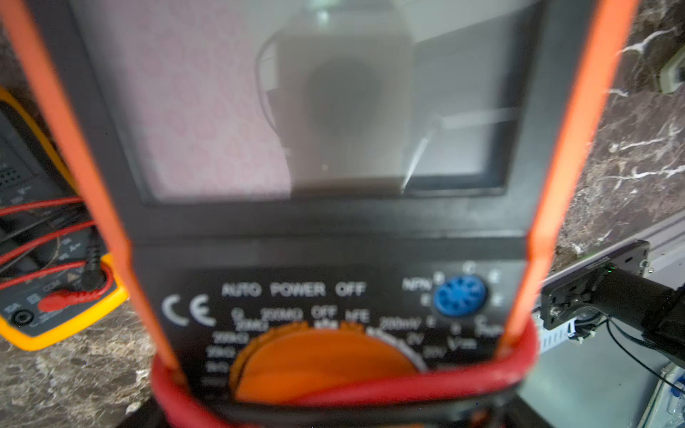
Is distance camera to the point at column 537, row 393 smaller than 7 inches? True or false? False.
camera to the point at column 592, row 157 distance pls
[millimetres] 297 millimetres.
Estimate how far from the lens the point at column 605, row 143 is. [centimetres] 29.7 centimetres.
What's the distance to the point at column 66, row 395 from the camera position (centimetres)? 20.1 centimetres.
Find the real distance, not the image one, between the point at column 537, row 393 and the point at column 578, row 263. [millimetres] 231 millimetres.
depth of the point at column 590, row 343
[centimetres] 41.5 centimetres.
